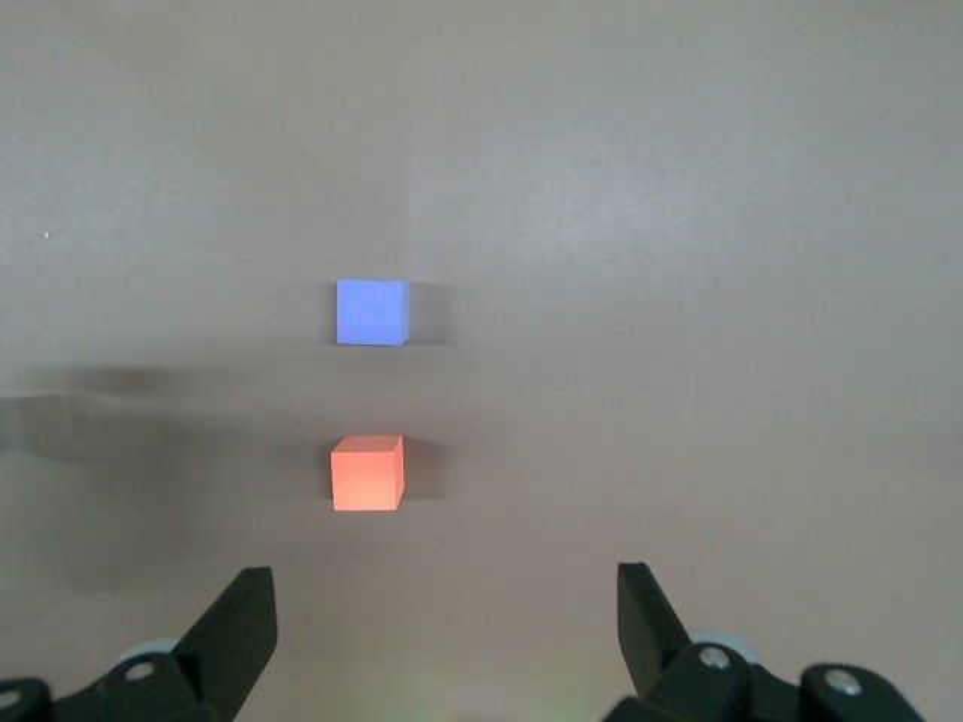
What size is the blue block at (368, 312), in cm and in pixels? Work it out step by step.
Actual size ≈ 6.6 cm
Edges: (337, 312), (408, 312)
Apparent size = 408 - 337 = 71 px
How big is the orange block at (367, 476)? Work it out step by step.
Actual size ≈ 7.5 cm
Edges: (367, 436), (367, 510)
Apparent size = 510 - 436 = 74 px
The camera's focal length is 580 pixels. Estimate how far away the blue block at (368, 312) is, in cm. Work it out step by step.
Distance from the camera = focal length * actual size / apparent size = 580 * 6.6 / 71 = 53.9 cm
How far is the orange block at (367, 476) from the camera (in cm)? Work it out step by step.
Distance from the camera = focal length * actual size / apparent size = 580 * 7.5 / 74 = 58.8 cm
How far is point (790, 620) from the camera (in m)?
0.659
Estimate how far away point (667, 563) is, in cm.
64.9
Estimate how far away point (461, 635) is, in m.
0.666
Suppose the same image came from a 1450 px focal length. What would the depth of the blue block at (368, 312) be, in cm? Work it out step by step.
Distance from the camera = focal length * actual size / apparent size = 1450 * 6.6 / 71 = 134.8 cm
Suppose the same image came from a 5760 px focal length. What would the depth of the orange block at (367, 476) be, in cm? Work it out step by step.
Distance from the camera = focal length * actual size / apparent size = 5760 * 7.5 / 74 = 583.8 cm
